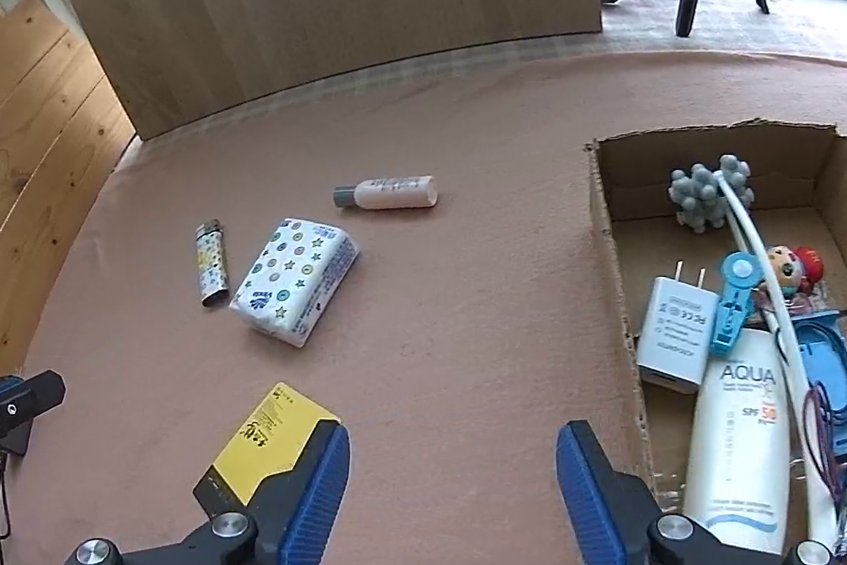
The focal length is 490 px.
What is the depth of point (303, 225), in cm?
30.2
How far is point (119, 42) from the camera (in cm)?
40.3
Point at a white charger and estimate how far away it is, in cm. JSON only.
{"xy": [673, 331], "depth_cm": 20.8}
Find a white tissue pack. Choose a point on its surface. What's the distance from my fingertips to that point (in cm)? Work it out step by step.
Where the fingertips would meet: at (454, 439), depth ≈ 12.9 cm
White tissue pack: at (296, 281), depth ≈ 27.8 cm
Forward = object depth - fingertip depth = 27.8 - 12.9 = 14.9 cm
Right of the fingertips ≈ -9.2 cm
Down from the fingertips ≈ -5.0 cm
Distance = sqrt(forward^2 + right^2 + down^2) = sqrt(14.9^2 + (-9.2)^2 + (-5.0)^2) = 18.2 cm
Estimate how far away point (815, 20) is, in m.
0.366
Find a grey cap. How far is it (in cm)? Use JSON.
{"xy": [345, 195], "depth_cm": 32.8}
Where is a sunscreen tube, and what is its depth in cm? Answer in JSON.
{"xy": [740, 437], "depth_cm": 17.2}
